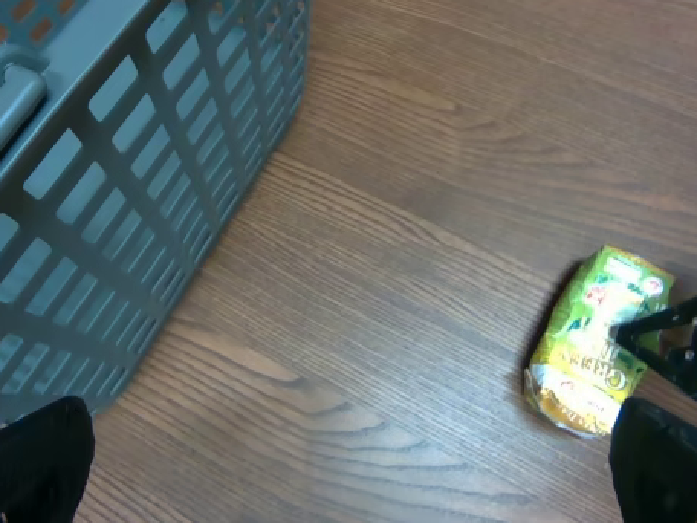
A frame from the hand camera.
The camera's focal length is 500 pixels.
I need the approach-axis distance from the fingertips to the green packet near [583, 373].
roughly 19.7 cm
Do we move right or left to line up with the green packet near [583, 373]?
right
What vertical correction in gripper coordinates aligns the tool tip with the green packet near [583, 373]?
down 15.3 cm
